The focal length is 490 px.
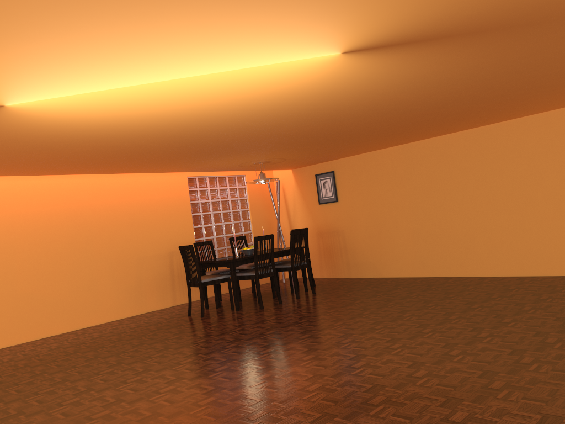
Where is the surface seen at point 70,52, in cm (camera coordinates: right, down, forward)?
(-86, -64, 197)

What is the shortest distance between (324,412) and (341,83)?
72.7 inches

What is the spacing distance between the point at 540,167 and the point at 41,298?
554cm

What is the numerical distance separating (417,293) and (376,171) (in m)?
2.04

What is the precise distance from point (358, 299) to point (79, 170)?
321cm

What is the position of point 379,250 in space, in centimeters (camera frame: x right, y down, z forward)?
(132, 53, 666)

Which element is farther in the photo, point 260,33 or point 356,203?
point 356,203

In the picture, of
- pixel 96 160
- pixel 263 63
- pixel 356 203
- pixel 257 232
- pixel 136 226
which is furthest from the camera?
pixel 257 232

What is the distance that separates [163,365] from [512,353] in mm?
2341

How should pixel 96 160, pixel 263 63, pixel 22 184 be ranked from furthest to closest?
pixel 22 184 > pixel 96 160 > pixel 263 63

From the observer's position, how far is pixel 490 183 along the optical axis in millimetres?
5540

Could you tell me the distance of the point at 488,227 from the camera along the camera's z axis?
559 cm

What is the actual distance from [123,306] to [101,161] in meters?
2.11

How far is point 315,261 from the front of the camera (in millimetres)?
7488

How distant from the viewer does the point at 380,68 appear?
2747 millimetres

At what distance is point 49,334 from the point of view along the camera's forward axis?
17.6ft

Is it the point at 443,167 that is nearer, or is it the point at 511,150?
the point at 511,150

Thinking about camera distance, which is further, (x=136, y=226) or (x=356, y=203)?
(x=356, y=203)

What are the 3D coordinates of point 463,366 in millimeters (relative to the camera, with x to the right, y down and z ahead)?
(1010, 862, 2727)

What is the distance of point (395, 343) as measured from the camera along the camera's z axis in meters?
3.37

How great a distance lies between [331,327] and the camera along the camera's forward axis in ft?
13.4

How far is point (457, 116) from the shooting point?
4.66 metres

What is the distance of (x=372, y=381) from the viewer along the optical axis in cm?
268
